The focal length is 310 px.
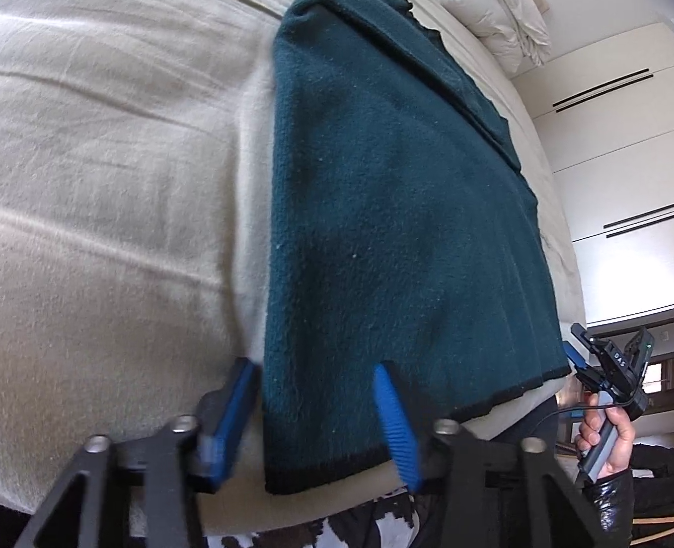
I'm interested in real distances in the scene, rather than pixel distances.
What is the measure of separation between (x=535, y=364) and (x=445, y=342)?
164 mm

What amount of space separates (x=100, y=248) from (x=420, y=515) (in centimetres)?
35.4

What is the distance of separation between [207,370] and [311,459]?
51 mm

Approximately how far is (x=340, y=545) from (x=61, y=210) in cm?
26.4

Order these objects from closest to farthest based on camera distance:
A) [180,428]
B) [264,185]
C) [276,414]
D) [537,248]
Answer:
1. [180,428]
2. [276,414]
3. [264,185]
4. [537,248]

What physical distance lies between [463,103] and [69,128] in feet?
1.260

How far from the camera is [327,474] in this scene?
101mm

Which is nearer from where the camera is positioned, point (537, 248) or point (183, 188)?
point (183, 188)

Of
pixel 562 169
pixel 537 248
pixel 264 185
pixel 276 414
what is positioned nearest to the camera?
pixel 276 414

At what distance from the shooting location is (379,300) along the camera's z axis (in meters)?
0.141

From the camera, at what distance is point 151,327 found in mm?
83

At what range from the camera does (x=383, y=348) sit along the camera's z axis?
0.444 ft

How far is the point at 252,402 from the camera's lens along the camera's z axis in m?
0.092

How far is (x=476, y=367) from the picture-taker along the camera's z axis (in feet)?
0.594

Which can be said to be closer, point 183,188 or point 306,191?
point 183,188

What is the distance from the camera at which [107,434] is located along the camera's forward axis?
0.211ft

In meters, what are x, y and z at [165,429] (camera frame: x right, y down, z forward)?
(-0.045, 0.041, 0.065)

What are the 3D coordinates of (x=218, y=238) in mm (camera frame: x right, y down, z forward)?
(-43, -13, 106)

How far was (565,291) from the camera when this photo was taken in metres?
0.528

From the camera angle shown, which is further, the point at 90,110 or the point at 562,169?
the point at 562,169

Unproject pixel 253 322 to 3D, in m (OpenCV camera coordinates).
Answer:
(-0.030, 0.017, 0.108)

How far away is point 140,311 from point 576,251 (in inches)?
77.28

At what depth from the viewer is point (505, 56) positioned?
98.3 centimetres
